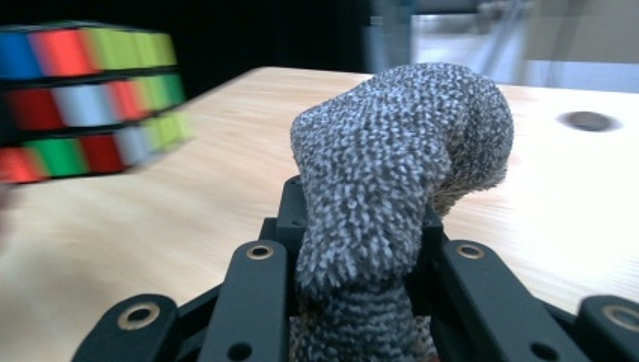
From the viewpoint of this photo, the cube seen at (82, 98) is 119 millimetres away.
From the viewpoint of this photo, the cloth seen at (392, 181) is 72 millimetres away.
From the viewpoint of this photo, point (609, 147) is 302 millimetres away.
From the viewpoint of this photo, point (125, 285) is 255 millimetres away.
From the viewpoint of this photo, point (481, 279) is 64 millimetres away.
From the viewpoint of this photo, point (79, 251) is 298 millimetres away.
